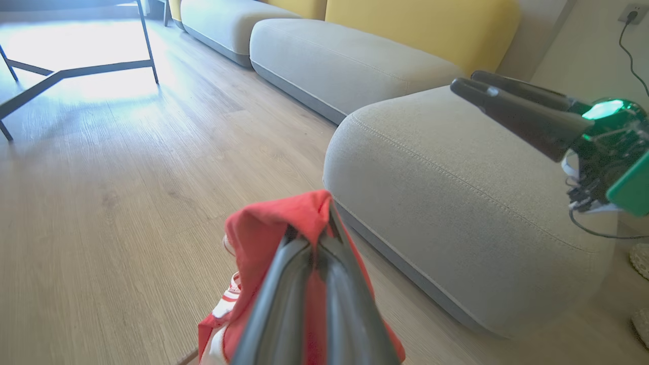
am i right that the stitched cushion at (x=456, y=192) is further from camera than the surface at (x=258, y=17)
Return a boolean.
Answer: False
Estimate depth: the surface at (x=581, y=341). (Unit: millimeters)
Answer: 565 mm
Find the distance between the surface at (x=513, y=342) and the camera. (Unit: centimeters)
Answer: 55.0 cm
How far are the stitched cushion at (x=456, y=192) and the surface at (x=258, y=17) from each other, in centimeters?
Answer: 163.1 cm
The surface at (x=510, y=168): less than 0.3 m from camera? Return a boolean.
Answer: False
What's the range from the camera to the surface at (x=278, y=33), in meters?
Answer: 1.297 m
